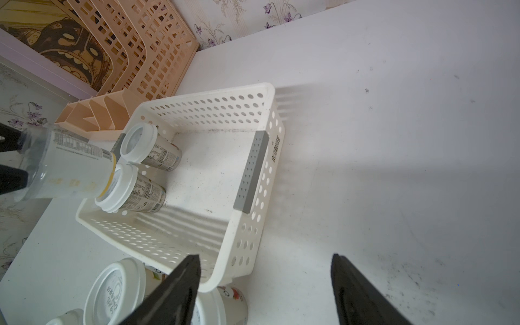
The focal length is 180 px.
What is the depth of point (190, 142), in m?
0.37
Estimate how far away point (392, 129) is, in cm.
22.1
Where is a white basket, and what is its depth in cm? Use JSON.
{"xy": [212, 123], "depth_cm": 34.2}
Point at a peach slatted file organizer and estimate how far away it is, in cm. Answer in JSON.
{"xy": [96, 117], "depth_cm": 47.0}
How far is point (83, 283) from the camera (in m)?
0.33
